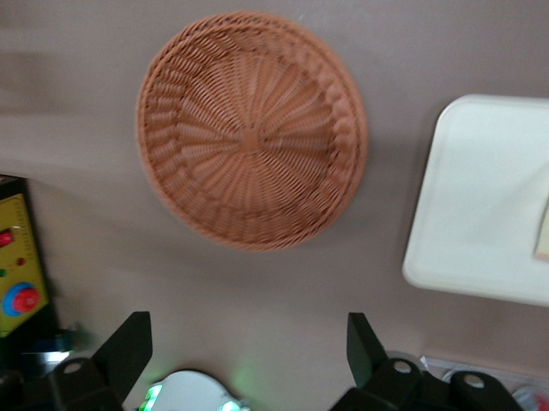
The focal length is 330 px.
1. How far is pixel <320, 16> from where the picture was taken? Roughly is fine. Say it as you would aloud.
fifteen inches
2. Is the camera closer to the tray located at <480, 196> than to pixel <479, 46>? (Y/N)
N
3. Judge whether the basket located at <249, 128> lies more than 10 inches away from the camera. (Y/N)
Y
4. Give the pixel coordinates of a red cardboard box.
red cardboard box not visible
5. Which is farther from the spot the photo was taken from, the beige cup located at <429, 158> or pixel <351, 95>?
not in this picture
